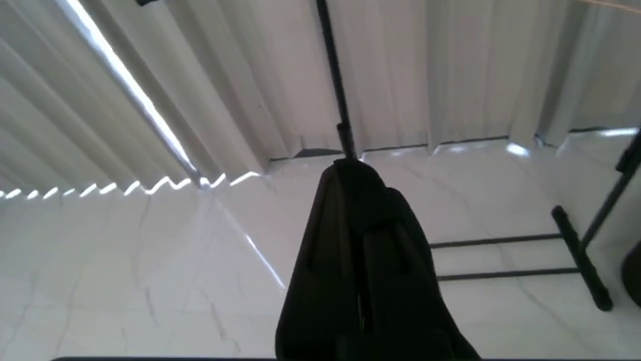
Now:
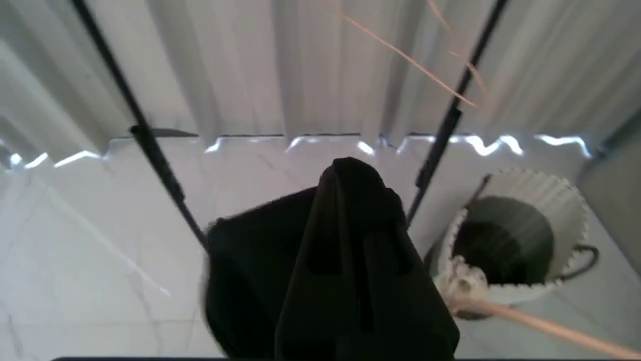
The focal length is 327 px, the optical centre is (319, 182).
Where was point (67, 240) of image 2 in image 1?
[245, 244]
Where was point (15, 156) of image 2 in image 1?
[203, 177]
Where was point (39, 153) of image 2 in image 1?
[220, 174]
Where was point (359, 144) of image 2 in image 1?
[509, 147]
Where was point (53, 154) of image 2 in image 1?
[229, 175]
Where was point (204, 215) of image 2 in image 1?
hidden
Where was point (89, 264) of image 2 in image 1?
[264, 264]
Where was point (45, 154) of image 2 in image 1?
[224, 175]
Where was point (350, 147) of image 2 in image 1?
[498, 151]
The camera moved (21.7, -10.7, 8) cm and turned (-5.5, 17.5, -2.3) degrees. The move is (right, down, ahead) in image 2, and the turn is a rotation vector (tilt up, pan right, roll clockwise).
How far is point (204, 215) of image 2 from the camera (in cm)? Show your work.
Match in image 1: hidden, so can't triangulate
Estimated depth ≈ 141.6 cm
